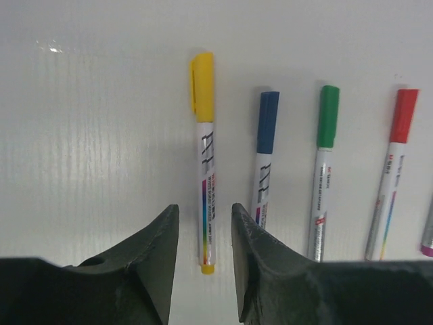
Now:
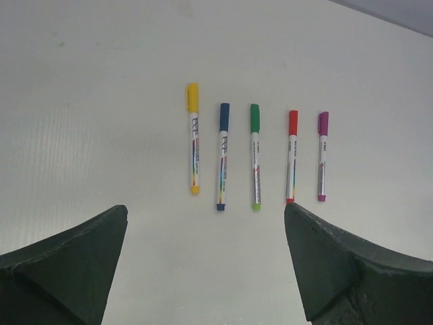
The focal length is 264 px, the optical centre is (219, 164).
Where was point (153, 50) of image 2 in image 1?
out of view
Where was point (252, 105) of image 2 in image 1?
[324, 88]
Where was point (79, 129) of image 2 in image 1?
out of view
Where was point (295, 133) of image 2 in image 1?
[404, 139]
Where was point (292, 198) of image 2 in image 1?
[378, 261]
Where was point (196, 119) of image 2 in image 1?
[210, 136]
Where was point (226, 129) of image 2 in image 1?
[269, 150]
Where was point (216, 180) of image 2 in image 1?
hidden
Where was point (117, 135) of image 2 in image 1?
[57, 187]
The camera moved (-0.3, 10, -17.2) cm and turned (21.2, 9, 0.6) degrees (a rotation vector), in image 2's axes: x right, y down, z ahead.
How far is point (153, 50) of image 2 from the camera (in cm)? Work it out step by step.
Same point in image 1: out of view, so can't triangulate
Depth: about 33.7 cm
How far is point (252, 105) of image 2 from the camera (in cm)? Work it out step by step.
Same point in image 1: (324, 88)
Lens distortion: small
With the camera's turn undone = (324, 88) rotated by (-21.2, -9, -0.6) degrees = (275, 188)
Disparity in y = 188 - 105 = 83 px
Pixels from centre = 188 - 164 = 24 px
Depth = (focal length * move down - pixels from centre * move ahead) / disparity = (264 * 10 - 24 * (-17.2)) / 83 = (2640 - (-412.8)) / 83 = 3052.8 / 83 = 36.8 cm
